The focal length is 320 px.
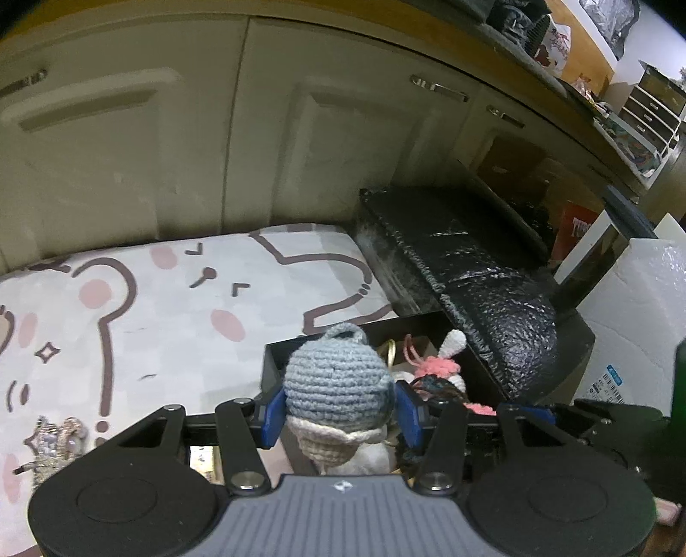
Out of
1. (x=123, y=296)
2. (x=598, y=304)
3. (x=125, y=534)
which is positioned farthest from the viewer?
(x=598, y=304)

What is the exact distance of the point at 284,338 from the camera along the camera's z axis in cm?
34.1

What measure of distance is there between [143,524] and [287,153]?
40.9cm

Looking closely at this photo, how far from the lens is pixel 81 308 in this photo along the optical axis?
0.277 meters

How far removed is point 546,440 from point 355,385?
75 mm

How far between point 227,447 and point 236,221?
40.2cm

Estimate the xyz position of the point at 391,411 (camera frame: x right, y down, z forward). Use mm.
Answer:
(22, 43, 134)

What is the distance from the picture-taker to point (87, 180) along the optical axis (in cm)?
26.0

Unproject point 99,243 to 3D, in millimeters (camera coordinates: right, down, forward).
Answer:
(-324, -94, 331)

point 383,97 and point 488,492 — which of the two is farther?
point 383,97

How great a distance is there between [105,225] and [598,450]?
51.5 cm

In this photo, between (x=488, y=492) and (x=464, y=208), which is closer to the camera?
(x=488, y=492)

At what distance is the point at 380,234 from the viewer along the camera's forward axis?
41.0 centimetres

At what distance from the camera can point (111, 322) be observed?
0.926ft

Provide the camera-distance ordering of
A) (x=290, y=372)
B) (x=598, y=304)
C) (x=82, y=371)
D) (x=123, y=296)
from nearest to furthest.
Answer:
(x=290, y=372) → (x=82, y=371) → (x=123, y=296) → (x=598, y=304)

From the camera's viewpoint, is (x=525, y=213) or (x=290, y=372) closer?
(x=290, y=372)

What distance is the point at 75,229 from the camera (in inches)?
11.59

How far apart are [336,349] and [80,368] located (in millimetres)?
284

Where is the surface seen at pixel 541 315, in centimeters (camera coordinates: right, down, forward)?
(26.0, 0.2, 35.9)

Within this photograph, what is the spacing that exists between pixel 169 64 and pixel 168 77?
16mm

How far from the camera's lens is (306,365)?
131 millimetres

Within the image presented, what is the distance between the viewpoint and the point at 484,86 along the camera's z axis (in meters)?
0.367

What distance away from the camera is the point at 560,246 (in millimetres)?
440
